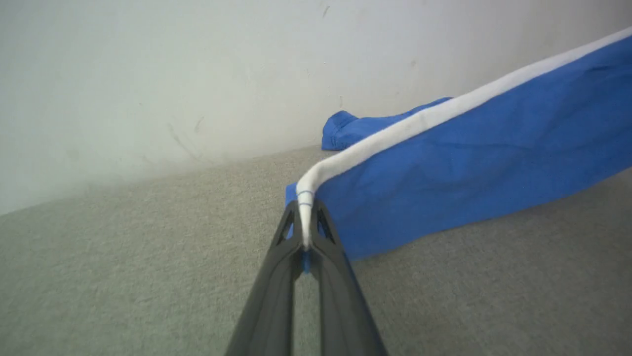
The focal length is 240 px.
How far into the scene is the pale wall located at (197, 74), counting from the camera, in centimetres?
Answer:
Somewhere near 33 cm.
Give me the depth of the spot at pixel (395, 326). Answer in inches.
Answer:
Roughly 5 in.
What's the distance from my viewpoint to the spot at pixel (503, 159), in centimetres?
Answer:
It's roughly 13 cm from the lens.
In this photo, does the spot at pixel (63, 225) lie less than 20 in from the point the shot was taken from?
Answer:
Yes
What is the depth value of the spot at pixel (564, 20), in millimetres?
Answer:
Its depth is about 415 mm.
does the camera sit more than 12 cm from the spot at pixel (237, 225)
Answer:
Yes
